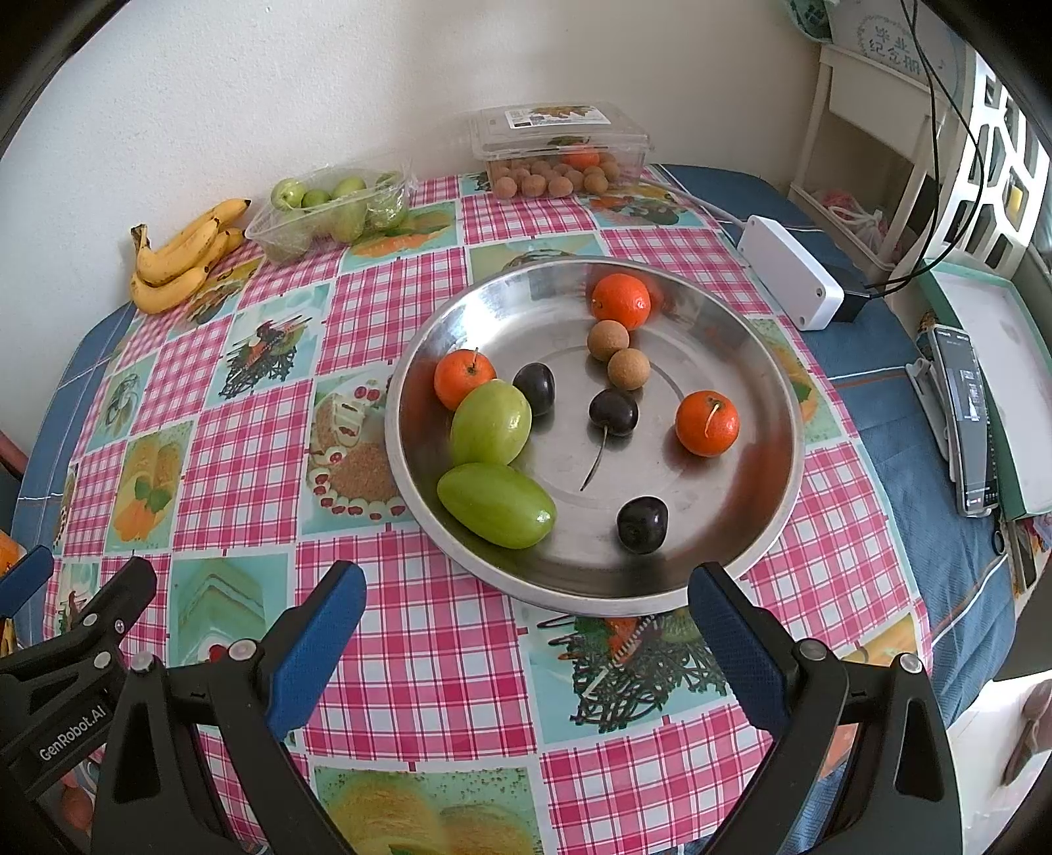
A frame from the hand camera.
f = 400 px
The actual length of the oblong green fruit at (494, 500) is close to 5 centimetres.
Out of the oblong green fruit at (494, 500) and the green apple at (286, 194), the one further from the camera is the green apple.
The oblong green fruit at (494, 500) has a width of 3 centimetres.
